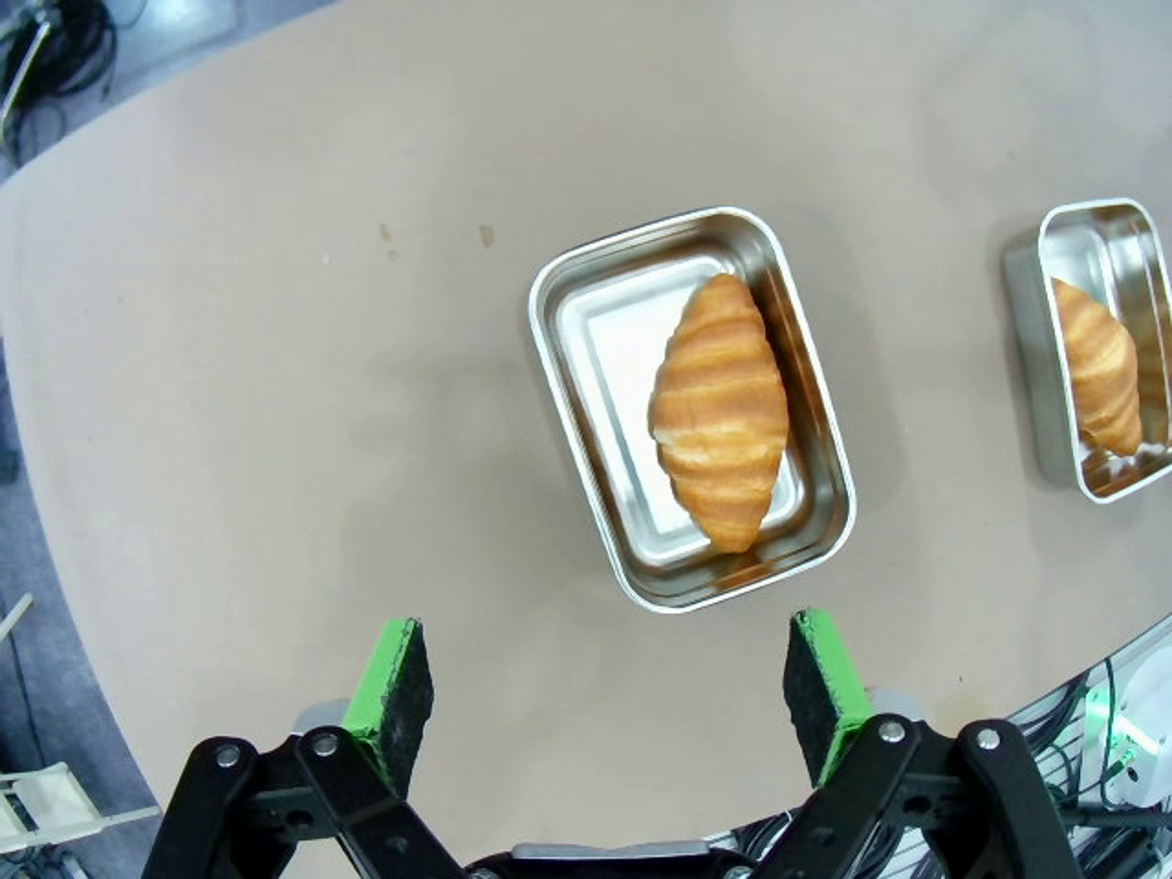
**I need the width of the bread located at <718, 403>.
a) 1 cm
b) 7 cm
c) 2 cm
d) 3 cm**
b) 7 cm

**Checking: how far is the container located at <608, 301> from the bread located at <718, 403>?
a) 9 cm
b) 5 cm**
a) 9 cm

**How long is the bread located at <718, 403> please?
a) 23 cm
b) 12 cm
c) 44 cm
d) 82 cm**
b) 12 cm

